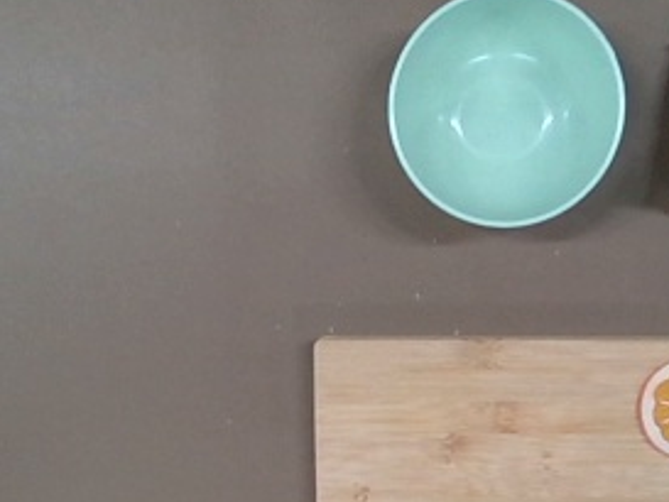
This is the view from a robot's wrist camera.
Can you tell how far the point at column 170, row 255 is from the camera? The distance from the camera to the point at column 170, row 255 is 57.3 cm.
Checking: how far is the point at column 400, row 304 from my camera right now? The camera is separated from the point at column 400, row 304 by 55.7 cm.
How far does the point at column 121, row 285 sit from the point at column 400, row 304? Measured point to point, the point at column 400, row 304 and the point at column 121, row 285 are 16.7 cm apart.
